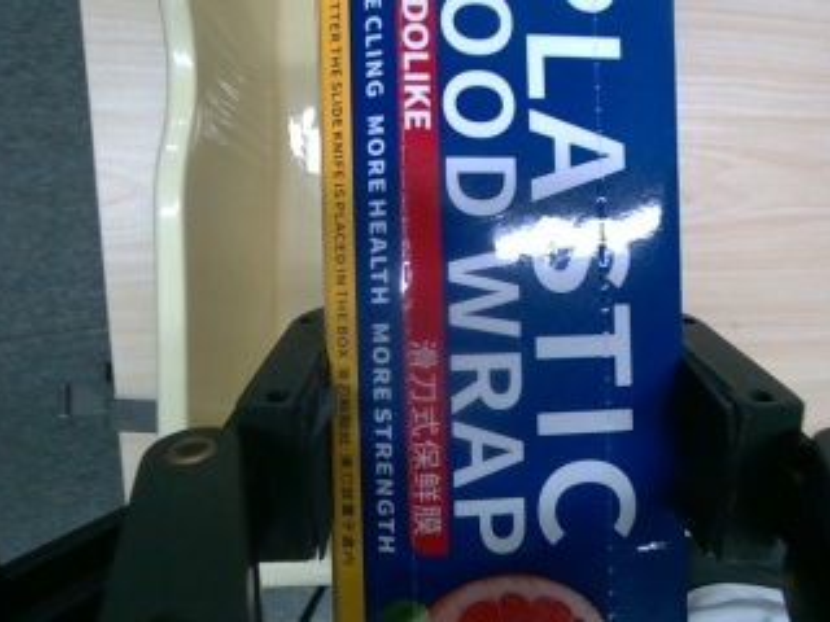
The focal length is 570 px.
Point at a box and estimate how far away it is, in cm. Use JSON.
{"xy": [501, 221], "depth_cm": 8.3}
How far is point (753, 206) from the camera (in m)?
0.38
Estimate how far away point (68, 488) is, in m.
0.96
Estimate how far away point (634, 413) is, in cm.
8.4
